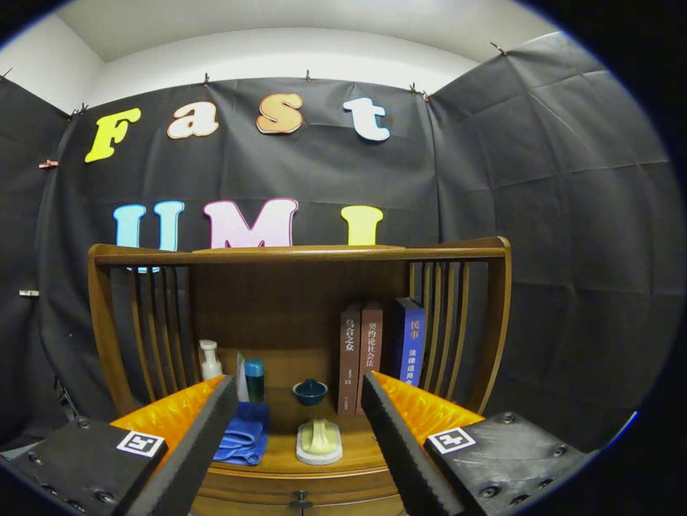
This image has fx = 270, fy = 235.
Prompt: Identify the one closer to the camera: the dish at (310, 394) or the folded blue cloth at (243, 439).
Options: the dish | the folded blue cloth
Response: the folded blue cloth

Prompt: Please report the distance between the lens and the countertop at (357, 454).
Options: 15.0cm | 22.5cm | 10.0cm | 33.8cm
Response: 33.8cm

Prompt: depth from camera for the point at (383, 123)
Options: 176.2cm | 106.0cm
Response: 106.0cm

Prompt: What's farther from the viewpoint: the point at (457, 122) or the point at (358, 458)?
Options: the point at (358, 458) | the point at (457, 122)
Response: the point at (457, 122)

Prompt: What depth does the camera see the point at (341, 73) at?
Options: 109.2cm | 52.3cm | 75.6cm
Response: 109.2cm

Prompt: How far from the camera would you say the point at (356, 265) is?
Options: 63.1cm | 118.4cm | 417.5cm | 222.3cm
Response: 63.1cm

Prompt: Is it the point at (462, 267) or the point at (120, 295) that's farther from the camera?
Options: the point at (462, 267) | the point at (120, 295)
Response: the point at (120, 295)

